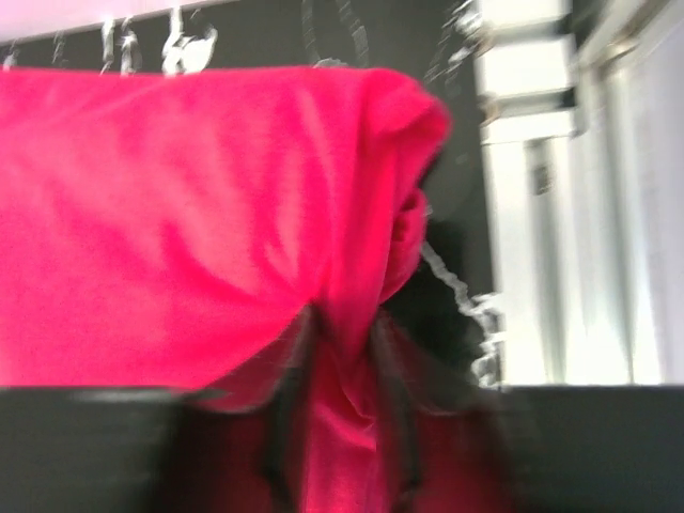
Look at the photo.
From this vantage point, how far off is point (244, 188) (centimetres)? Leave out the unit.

13.9

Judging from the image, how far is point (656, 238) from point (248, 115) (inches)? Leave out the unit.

5.8

